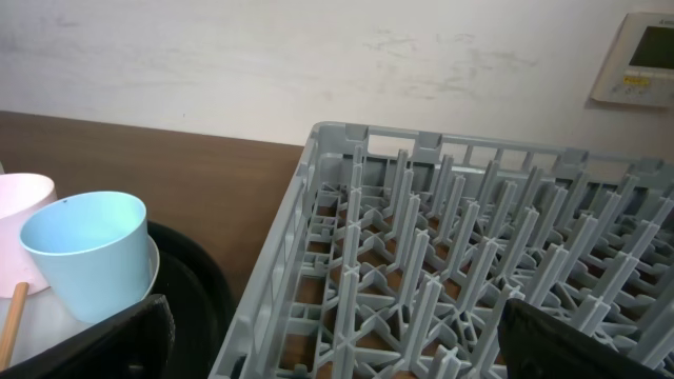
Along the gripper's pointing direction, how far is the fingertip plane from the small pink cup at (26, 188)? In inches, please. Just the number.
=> 7.4
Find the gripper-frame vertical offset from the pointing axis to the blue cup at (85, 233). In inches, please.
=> down: 2.7
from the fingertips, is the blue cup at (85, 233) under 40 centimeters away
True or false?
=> true
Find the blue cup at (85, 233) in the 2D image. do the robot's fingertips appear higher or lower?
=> lower
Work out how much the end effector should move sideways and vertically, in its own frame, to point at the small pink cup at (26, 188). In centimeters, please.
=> left: 26.3; down: 4.9
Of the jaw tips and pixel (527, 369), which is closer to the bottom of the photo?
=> pixel (527, 369)
